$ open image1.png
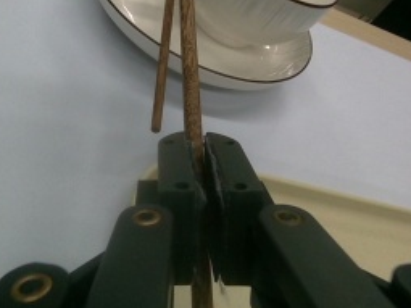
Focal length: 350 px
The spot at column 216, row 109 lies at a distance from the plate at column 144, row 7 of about 9 cm.
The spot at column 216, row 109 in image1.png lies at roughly 24 cm from the camera.
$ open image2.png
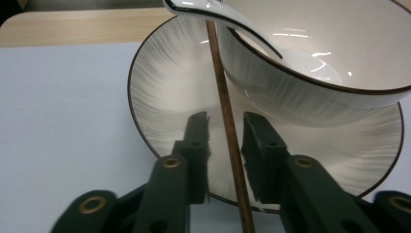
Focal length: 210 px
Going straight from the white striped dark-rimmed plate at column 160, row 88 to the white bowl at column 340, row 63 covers 13 cm.
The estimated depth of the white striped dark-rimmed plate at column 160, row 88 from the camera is 16 cm.
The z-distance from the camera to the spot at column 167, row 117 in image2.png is 15 cm.
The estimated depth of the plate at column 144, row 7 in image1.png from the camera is 25 cm.
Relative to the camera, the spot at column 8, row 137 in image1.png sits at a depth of 16 cm.
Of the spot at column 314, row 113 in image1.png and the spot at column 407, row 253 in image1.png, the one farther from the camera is the spot at column 314, row 113 in image1.png.
